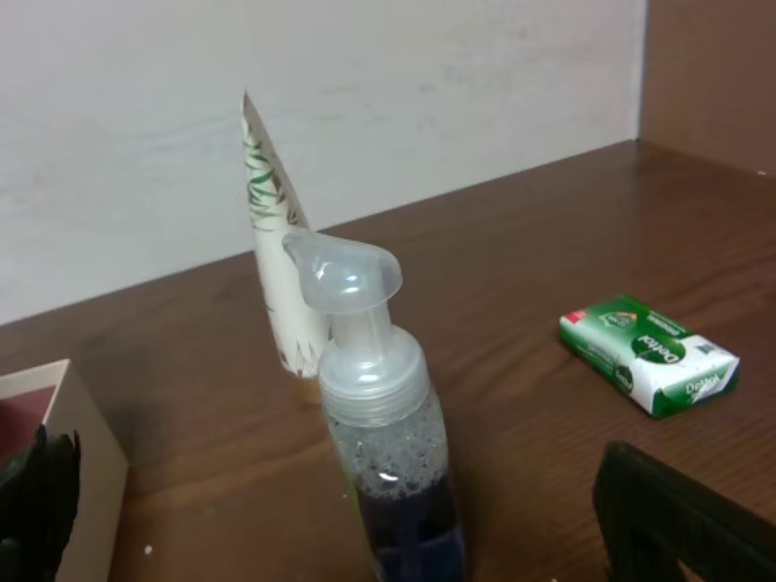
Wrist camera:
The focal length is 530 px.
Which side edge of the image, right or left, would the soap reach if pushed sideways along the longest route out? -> left
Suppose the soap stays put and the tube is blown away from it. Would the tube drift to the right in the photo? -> no
